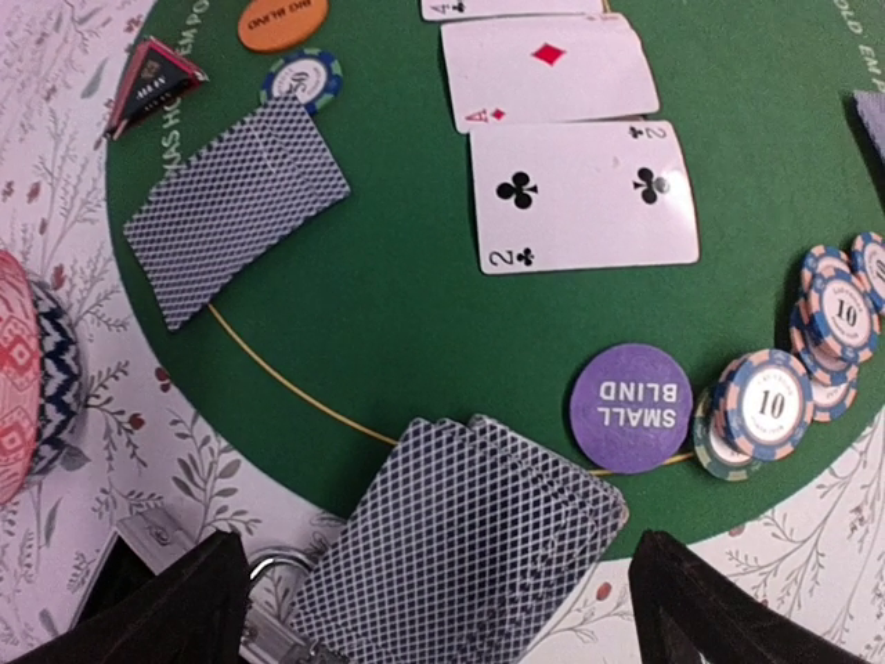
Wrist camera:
Operator: how far the fanned deck from gripper fingers
Answer in meters.
Robot: 0.050 metres
Operator: sideways offset the purple round small-blind disc vs gripper
Answer in meters.
Robot: 0.067 metres to the right
Operator: gripper pushed 0.04 metres where it points... still short of the purple round small-blind disc?
Robot: yes
